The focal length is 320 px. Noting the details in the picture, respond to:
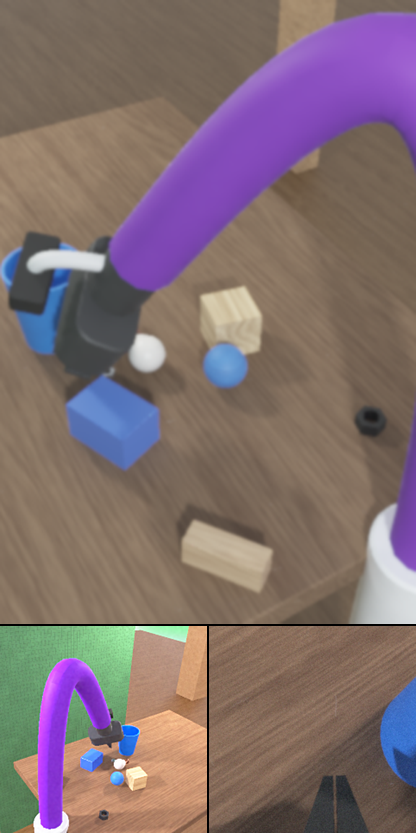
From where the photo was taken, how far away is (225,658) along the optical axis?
0.508 feet

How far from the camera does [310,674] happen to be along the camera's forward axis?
162 millimetres

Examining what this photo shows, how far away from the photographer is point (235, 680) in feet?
0.505

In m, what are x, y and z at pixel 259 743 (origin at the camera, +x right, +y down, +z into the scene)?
(-0.024, 0.006, 0.151)

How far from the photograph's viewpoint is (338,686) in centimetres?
16.4

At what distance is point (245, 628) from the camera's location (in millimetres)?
159

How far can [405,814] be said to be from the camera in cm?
15.9

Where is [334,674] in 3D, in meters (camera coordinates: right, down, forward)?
(0.012, -0.029, 0.165)

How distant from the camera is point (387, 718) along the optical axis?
0.508 feet

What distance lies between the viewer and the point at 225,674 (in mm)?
153

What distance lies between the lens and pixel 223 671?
0.503 feet
